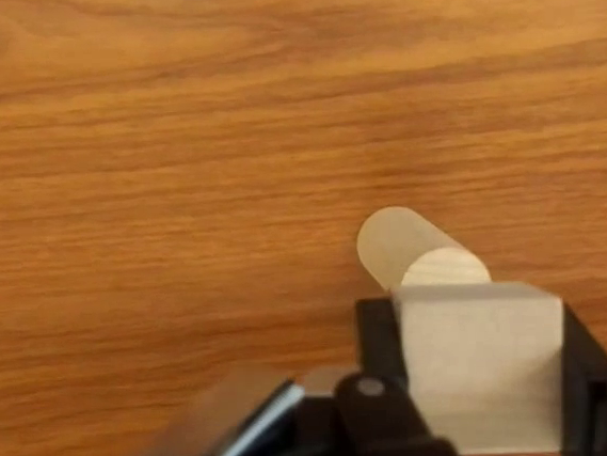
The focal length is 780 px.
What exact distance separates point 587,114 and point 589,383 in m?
0.215

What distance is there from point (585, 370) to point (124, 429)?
272 millimetres

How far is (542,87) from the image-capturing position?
0.319 meters

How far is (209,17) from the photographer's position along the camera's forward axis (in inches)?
12.41

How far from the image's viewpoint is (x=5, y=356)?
1.161 ft

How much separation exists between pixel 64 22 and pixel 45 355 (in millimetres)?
144

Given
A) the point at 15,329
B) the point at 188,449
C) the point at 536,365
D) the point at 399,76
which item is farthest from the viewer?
the point at 15,329

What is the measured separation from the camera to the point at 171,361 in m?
0.353

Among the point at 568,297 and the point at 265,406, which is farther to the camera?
the point at 568,297

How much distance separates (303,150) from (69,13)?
0.106 m

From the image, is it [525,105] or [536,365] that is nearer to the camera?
[536,365]

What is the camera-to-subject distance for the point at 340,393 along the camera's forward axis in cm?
12.5

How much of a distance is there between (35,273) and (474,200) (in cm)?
19.1

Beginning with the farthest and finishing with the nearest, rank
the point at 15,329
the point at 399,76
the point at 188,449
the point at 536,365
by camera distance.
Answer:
1. the point at 15,329
2. the point at 399,76
3. the point at 536,365
4. the point at 188,449

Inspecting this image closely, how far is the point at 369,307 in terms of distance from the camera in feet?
0.526

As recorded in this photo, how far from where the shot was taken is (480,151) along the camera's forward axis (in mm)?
326

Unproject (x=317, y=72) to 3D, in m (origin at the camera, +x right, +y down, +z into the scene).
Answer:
(0.006, -0.063, 0.319)

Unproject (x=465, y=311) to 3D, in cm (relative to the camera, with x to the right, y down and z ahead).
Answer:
(3.2, 1.7, 15.5)

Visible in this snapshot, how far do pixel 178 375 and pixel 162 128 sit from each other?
111 millimetres

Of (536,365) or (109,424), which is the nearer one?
(536,365)

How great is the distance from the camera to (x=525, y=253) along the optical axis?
0.337 metres

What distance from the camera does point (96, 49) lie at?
12.58 inches

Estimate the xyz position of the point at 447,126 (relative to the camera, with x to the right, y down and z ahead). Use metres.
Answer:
(0.060, -0.042, 0.324)
